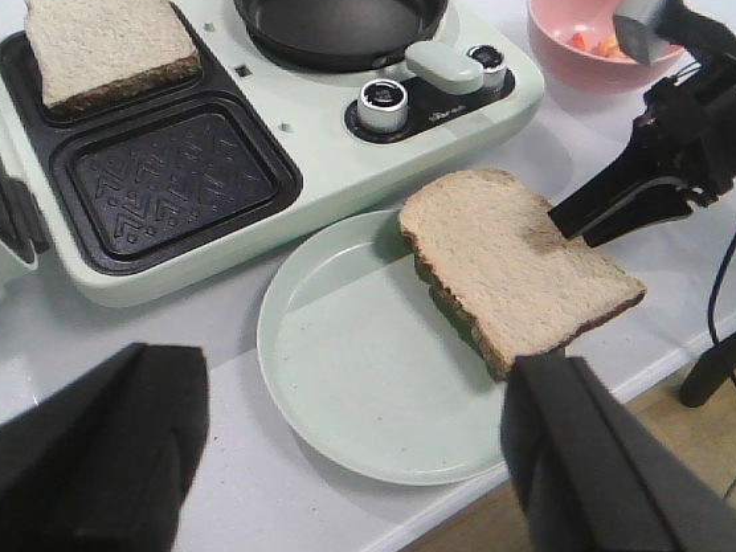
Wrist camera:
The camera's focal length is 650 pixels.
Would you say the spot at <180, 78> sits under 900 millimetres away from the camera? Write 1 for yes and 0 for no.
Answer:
1
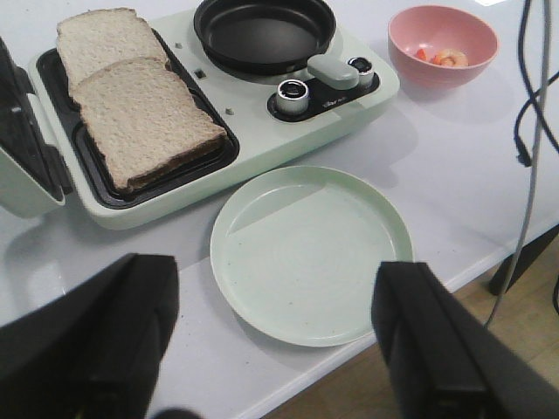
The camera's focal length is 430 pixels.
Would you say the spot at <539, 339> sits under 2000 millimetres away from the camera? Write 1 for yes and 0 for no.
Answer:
1
